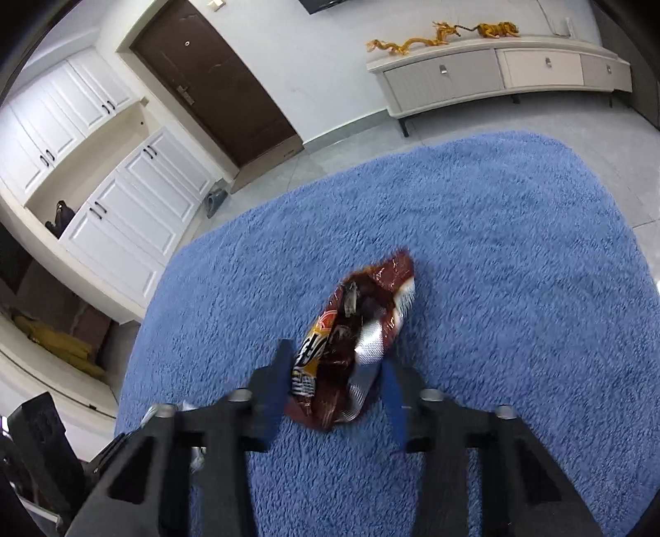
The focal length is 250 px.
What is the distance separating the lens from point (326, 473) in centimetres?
9.9

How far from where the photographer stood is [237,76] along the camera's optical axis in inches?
58.45

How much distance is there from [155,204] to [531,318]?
217.6 cm

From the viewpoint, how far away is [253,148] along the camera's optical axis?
6.929ft

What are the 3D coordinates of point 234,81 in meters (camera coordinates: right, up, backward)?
(-0.850, 1.676, -1.526)

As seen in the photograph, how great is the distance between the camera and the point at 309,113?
130.8cm

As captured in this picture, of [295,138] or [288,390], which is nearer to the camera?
[288,390]

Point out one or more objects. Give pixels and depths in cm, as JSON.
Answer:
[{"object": "dark red snack wrapper", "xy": [355, 326], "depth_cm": 11.2}]

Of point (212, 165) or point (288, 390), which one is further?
point (212, 165)

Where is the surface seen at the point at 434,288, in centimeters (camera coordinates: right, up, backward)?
(5.2, -0.4, -12.5)

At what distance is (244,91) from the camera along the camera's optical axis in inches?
63.35

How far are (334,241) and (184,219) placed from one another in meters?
2.117

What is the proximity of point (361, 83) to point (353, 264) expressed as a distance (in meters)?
1.450

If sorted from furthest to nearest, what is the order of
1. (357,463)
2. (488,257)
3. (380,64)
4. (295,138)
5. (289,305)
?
(295,138) → (380,64) → (289,305) → (488,257) → (357,463)

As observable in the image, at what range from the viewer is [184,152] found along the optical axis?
183.5 centimetres

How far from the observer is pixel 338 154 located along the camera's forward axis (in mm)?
1342

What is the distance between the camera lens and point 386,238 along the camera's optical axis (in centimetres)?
16.0

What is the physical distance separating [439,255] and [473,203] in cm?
4.6
